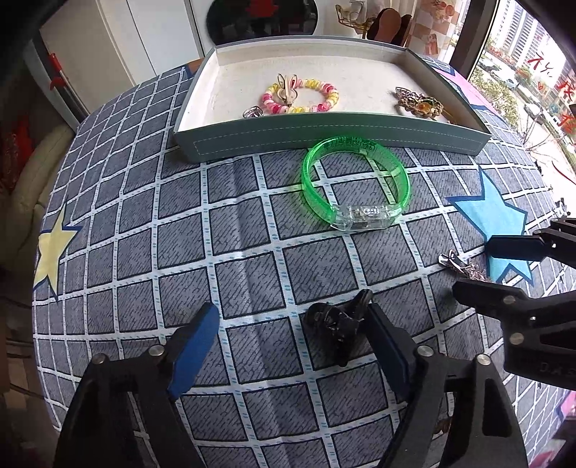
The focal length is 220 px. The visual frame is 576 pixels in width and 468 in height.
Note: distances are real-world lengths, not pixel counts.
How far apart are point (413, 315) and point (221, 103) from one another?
250 mm

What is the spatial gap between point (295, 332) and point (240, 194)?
0.096 metres

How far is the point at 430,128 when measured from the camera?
0.451ft

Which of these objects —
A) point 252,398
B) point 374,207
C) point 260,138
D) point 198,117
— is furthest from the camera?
point 198,117

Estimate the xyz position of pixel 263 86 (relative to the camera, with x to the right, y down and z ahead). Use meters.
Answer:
(-0.029, -0.174, 0.196)

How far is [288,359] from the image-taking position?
11.1 centimetres

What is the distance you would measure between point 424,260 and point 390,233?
30 mm

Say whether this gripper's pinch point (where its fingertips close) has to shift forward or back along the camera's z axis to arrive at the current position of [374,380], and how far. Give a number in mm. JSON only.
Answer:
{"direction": "back", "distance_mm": 26}

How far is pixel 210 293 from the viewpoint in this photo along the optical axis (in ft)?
0.413

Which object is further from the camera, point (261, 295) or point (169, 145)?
point (169, 145)

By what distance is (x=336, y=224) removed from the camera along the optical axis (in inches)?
5.29

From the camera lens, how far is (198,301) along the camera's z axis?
0.408 ft

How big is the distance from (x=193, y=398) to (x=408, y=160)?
235mm

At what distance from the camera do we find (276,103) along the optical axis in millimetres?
171

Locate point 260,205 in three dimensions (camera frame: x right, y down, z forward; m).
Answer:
(-0.020, -0.027, 0.144)

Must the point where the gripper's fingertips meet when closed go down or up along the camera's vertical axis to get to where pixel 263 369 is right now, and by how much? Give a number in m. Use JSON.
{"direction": "down", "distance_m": 0.034}

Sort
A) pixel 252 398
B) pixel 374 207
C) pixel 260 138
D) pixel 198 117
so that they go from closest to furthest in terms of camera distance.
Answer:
pixel 252 398 → pixel 374 207 → pixel 260 138 → pixel 198 117

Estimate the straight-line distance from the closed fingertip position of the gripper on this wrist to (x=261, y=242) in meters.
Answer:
0.041

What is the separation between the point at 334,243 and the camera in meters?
0.134

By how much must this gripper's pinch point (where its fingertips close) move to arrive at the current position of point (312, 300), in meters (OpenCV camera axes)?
(0.013, -0.004, -0.007)

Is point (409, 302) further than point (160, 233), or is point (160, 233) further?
point (160, 233)

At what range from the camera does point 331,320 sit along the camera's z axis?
107 mm

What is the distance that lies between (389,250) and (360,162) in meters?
0.072

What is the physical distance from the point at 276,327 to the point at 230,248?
5.5 centimetres

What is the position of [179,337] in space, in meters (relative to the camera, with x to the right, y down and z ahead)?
(-0.045, 0.037, 0.077)

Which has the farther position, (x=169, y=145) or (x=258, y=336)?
(x=169, y=145)

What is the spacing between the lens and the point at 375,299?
4.79 inches
